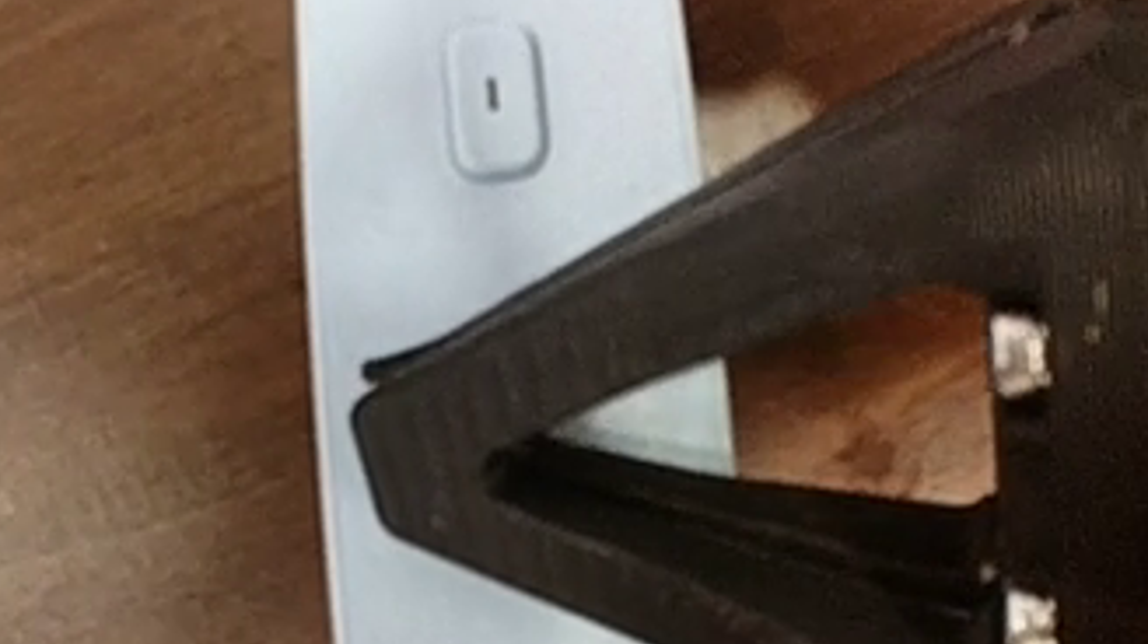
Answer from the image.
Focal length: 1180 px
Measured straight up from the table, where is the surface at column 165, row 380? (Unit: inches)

about 0.0 inches

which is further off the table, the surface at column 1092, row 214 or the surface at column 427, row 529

the surface at column 1092, row 214

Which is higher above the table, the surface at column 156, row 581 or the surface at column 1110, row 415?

the surface at column 1110, row 415

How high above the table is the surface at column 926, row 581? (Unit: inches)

about 2.3 inches

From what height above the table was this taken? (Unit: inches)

about 6.3 inches

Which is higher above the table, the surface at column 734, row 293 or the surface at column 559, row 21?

the surface at column 734, row 293

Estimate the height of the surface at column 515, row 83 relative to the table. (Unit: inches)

about 1.3 inches

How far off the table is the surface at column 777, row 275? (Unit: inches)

about 3.1 inches

